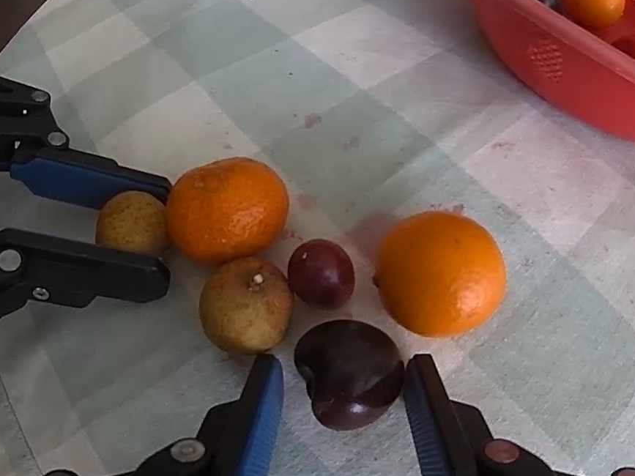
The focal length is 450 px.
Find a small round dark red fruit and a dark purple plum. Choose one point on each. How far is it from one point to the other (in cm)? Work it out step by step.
Small round dark red fruit: pixel (320, 273), depth ≈ 12.6 cm
Dark purple plum: pixel (349, 373), depth ≈ 10.9 cm
Difference in the image plane ≈ 2.5 cm
Depth difference = 12.6 - 10.9 = 1.7 cm
Distance = sqrt(difference in the image plane^2 + depth difference^2) = sqrt(2.5^2 + 1.7^2) = 3.0 cm
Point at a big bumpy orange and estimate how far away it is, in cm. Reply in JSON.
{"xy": [227, 211], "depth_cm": 12.1}
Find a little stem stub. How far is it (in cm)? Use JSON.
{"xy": [258, 279], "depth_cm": 11.9}
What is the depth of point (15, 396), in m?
0.115
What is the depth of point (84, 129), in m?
0.175
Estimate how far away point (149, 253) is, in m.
0.131
